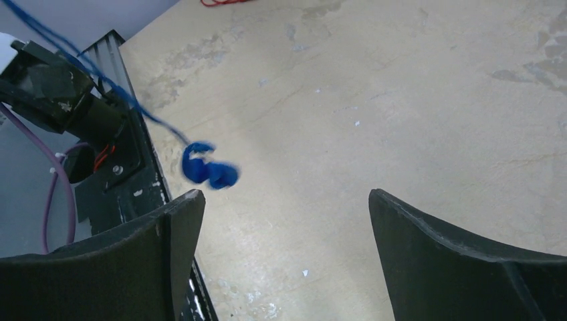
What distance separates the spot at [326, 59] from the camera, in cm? The depth is 37.5 centimeters.
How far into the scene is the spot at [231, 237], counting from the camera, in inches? I'd estimate 12.3 inches.
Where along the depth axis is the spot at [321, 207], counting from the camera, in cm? 29.2 centimeters or so.
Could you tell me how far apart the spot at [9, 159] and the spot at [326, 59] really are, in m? About 0.589 meters, straight-line.
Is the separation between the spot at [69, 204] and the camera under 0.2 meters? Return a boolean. False
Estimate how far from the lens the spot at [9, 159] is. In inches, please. Depth: 20.5 inches.
